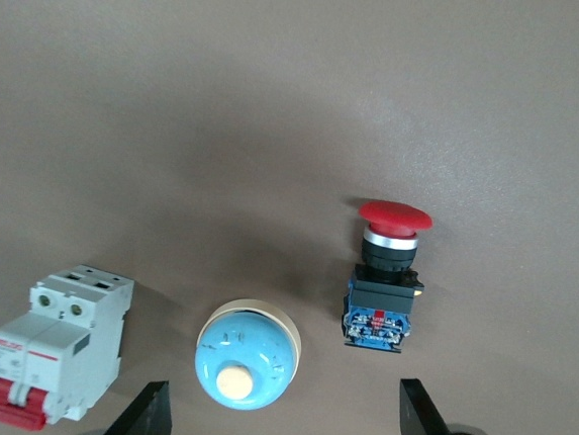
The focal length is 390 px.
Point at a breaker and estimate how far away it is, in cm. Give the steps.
Pixel: (56, 356)
Edge pixels: (41, 427), (69, 269)
Span in pixels = √((69 − 41)² + (427 − 269)²) = 160 px
Real span ≈ 8.3 cm
Depth = focal length × real span ÷ span in pixels = 390 × 8.3 ÷ 160 = 20.2 cm
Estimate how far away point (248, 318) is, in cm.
22.5
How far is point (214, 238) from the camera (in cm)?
23.5
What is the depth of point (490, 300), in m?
0.232
